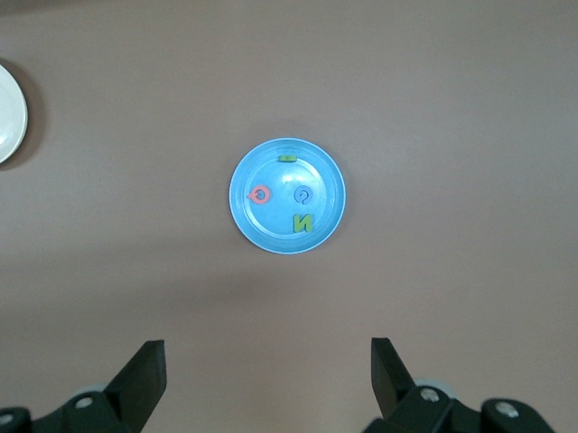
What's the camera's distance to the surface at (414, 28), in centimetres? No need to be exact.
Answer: It's 59 centimetres away.
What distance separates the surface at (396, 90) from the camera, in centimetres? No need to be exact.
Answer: That's 60 centimetres.
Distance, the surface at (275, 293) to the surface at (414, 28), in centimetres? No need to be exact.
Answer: My estimate is 52 centimetres.
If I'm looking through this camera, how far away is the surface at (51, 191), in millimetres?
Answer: Roughly 624 millimetres from the viewpoint.
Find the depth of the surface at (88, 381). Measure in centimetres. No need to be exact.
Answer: Estimated at 65 centimetres.
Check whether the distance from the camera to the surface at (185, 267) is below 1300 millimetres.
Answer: Yes.
